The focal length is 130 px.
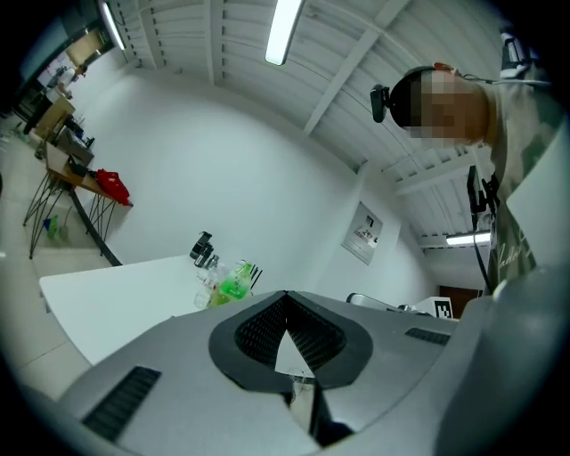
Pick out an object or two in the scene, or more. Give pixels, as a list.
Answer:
- table (107, 293)

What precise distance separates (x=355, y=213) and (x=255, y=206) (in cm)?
108.6

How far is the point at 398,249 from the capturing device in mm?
1828

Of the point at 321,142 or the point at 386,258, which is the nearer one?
the point at 386,258

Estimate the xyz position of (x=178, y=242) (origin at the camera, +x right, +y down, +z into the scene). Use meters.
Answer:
(-1.052, 0.154, 1.124)

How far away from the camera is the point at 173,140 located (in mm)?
1173

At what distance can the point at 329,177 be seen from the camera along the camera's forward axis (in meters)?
1.591

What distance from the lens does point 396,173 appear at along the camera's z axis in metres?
1.496

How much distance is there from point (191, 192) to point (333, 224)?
160.1 centimetres

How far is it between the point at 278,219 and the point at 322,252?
59.7 cm

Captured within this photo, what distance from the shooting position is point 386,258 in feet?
4.724

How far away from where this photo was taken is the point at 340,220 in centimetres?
147.2

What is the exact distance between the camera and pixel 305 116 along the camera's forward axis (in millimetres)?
1509

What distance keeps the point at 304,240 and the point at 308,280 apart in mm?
422

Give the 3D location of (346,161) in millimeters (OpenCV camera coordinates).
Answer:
(868, -937, 1717)

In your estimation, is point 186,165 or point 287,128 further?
point 287,128

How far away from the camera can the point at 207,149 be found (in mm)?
1277

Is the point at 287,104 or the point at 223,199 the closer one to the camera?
the point at 223,199
